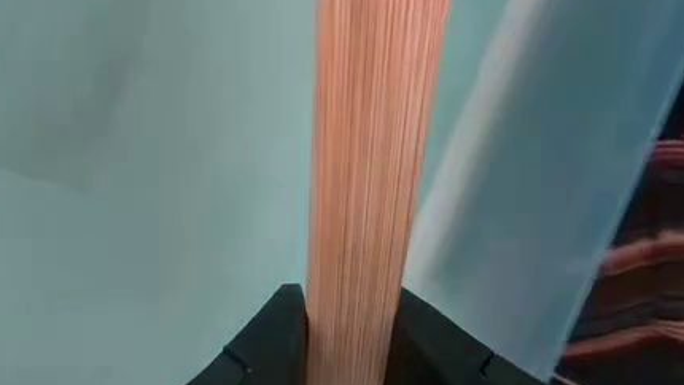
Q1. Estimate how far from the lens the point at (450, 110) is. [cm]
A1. 21.1 cm.

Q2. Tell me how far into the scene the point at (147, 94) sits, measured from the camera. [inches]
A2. Depth: 5.7 in.

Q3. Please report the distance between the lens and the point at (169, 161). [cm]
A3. It's roughly 15.3 cm from the lens.

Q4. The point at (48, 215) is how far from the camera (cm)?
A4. I'd say 13.6 cm.

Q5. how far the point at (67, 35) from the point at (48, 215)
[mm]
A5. It comes to 49 mm.

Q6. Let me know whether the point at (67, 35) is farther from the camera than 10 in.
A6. no

